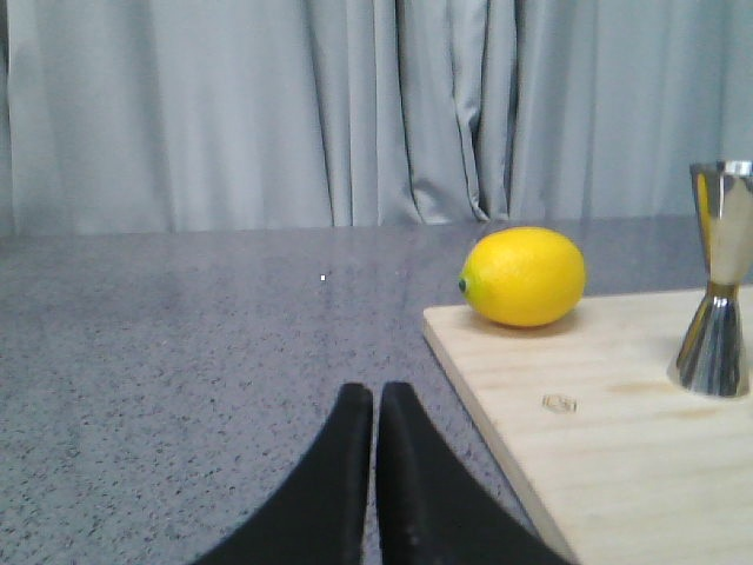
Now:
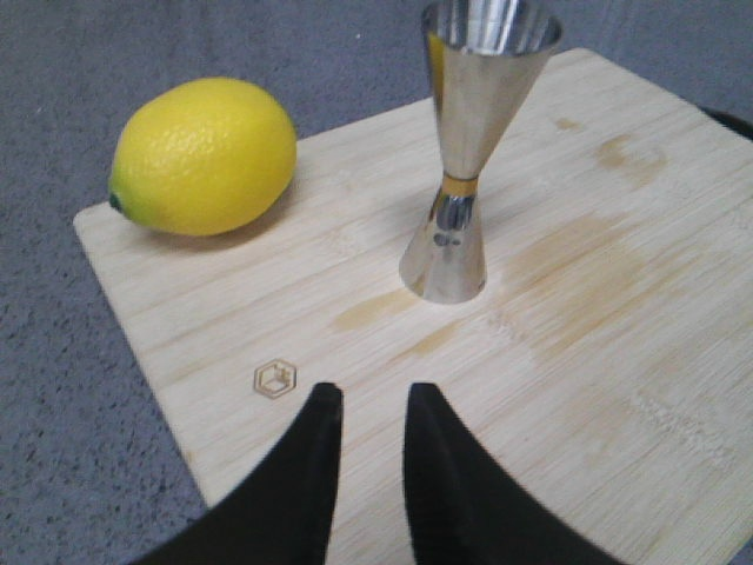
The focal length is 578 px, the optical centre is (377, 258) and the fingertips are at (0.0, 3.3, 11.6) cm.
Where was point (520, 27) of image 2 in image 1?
out of view
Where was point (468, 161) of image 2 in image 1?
[728, 265]
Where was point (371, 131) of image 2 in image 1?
[643, 300]
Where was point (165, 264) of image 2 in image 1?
[482, 337]
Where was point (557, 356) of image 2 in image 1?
out of view
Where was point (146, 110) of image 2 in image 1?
[489, 237]
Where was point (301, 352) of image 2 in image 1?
[581, 396]
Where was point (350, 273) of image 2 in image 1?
[622, 366]
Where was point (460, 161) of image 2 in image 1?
[721, 267]
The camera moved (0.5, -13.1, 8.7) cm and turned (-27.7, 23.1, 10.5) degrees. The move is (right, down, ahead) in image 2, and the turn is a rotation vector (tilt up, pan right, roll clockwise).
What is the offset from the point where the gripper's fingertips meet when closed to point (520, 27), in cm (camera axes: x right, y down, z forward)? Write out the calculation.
In image 1: out of view, so can't triangulate
Depth by eye ≈ 20.2 cm
Right of the camera = (x − centre x) × depth ÷ focal length = (520 − 377) × 20.2 ÷ 578 = 5.0 cm
Down from the camera = (y − centre y) × depth ÷ focal length = (27 − 258) × 20.2 ÷ 578 = -8.1 cm
Offset = (right, down, depth) − fingertips = (5.0, -8.1, 20.2) − (0.0, 3.3, 11.6) = (5.0, -11.4, 8.6) cm
Would the fingertips close on that exact spot? no
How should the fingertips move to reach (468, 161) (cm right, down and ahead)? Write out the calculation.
In image 1: (728, 265)
Lens distortion: small
Without the rotation = (728, 265) rotated by (27.7, -23.1, -10.5) degrees = (453, -63)
Shift in y = -63 − 161 = -224 px
Pixels from centre = -63 − 258 = -321 px
Depth = (focal length × move down − pixels from centre × move ahead) ÷ shift = (578 × (-13.1) − (-321) × 8.7) ÷ (-224) = (-7571.8 − (-2792.7)) ÷ (-224) = -4779.1 ÷ (-224) = 21.3 cm
Right of the camera = (x − centre x) × depth ÷ focal length = (468 − 377) × 21.3 ÷ 578 = 3.4 cm
Down from the camera = (y − centre y) × depth ÷ focal length = (161 − 258) × 21.3 ÷ 578 = -3.6 cm
Offset = (right, down, depth) − fingertips = (3.4, -3.6, 21.3) − (0.0, 3.3, 11.6) = (3.4, -6.9, 9.7) cm
Would the fingertips close on that exact spot? no
